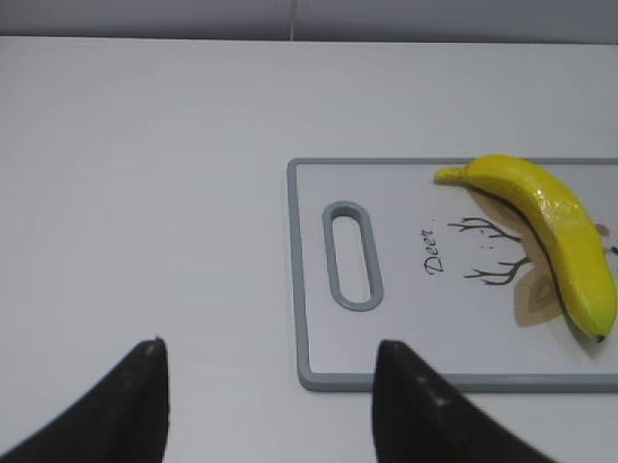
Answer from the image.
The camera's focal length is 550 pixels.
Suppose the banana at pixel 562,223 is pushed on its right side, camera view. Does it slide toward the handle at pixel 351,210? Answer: Yes
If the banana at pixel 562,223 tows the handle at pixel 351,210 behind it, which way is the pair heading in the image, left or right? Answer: Right
